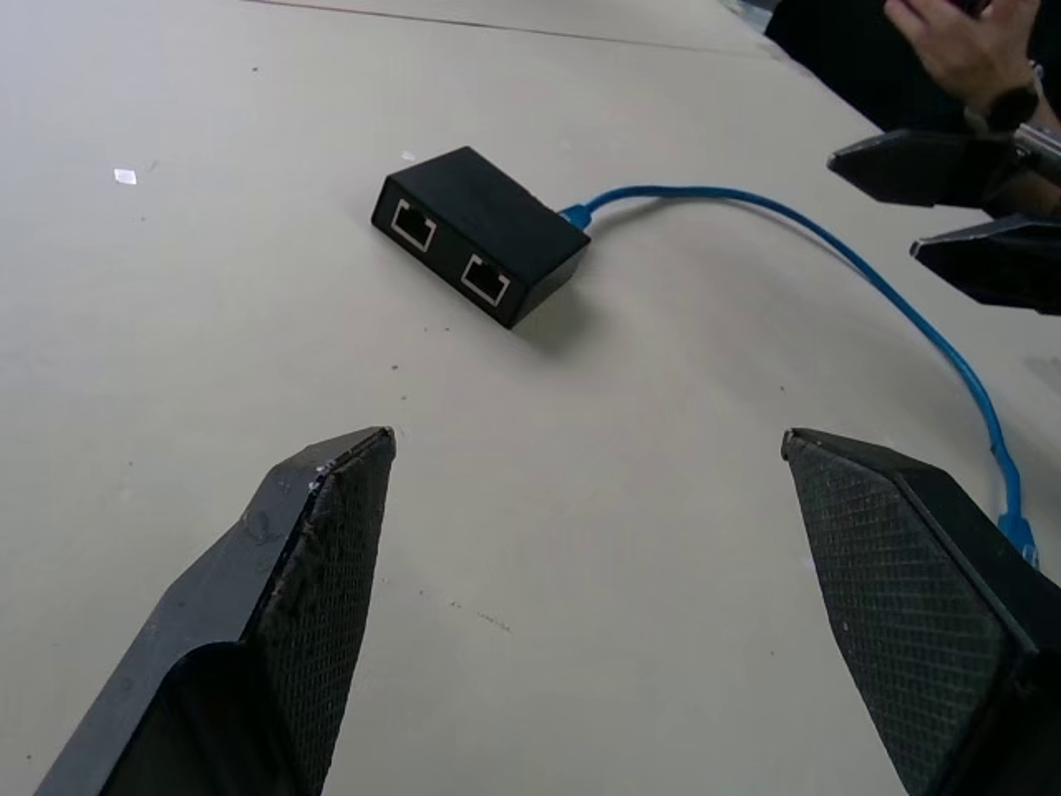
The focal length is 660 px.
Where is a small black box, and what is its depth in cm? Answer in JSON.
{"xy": [455, 211], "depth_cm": 20.5}
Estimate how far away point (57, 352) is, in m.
0.140
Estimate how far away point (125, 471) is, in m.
0.131
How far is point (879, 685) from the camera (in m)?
0.074
